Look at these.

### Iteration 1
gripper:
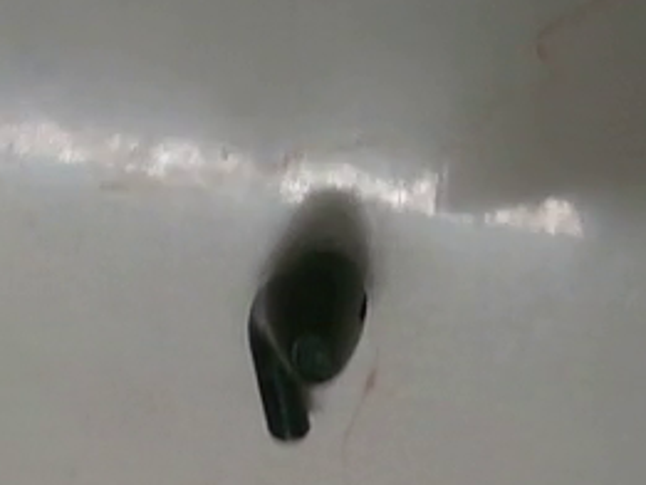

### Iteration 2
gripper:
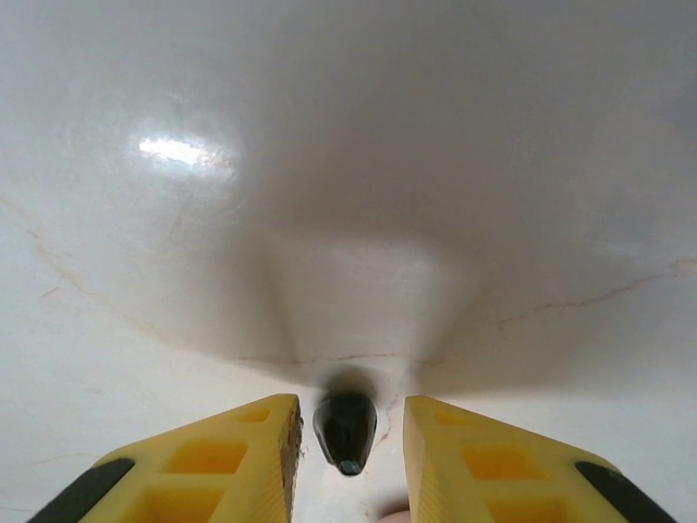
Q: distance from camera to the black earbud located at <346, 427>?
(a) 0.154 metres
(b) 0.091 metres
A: b
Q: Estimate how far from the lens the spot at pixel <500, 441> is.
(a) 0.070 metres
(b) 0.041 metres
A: a
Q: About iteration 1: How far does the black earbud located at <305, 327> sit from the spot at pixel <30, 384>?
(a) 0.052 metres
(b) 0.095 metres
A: a
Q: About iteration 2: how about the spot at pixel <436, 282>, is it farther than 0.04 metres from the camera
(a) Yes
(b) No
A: a
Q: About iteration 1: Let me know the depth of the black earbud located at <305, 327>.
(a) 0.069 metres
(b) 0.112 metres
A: b
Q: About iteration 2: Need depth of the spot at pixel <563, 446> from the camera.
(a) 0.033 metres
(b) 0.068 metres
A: b
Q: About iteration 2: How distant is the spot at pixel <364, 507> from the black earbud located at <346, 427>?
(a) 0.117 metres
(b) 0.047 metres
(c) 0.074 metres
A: c
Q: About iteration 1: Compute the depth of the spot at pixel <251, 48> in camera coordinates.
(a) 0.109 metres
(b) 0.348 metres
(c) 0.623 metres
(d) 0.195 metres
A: a
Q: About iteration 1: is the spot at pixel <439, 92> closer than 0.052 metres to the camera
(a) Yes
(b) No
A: b
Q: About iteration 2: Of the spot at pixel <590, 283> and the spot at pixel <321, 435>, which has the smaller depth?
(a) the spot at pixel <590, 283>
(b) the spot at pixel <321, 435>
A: a
